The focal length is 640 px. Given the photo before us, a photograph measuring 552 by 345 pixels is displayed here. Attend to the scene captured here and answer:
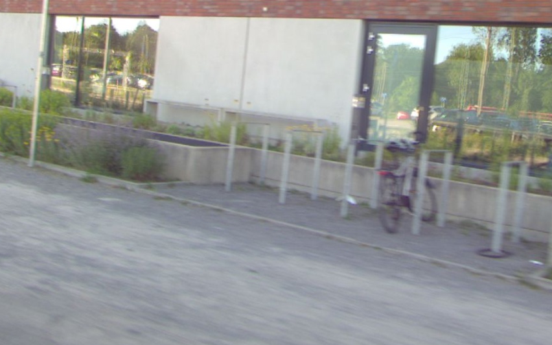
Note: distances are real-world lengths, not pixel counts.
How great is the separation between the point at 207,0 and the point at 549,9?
796 cm

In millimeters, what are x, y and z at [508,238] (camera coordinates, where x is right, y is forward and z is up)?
(2939, 8036, -798)

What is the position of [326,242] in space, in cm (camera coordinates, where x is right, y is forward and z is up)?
(55, 685, -71)

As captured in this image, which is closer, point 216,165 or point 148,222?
point 148,222

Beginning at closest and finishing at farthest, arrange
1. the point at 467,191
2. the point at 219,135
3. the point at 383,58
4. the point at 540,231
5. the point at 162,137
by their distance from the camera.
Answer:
the point at 540,231
the point at 467,191
the point at 162,137
the point at 219,135
the point at 383,58

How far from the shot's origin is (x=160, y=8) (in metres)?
16.3

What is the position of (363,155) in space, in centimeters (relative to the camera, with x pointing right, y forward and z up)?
(165, 1192, 31)

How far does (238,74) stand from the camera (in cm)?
1476

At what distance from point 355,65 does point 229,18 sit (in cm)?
362

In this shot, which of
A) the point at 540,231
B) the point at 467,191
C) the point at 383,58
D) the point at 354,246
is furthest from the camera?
the point at 383,58

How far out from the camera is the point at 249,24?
47.8 feet

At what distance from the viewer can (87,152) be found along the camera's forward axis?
9.58 meters

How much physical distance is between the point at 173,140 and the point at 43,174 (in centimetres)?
218

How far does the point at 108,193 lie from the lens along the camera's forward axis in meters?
8.29

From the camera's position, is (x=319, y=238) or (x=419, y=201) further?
(x=419, y=201)

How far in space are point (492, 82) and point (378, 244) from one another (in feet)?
19.4

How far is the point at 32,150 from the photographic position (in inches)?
396

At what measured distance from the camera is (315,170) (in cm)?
1003

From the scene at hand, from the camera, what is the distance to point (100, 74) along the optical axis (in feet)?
71.2

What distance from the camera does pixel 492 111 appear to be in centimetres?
1153

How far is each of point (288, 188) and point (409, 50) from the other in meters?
4.23

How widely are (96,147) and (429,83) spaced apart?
6.32 metres

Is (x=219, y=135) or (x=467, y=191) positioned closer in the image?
(x=467, y=191)
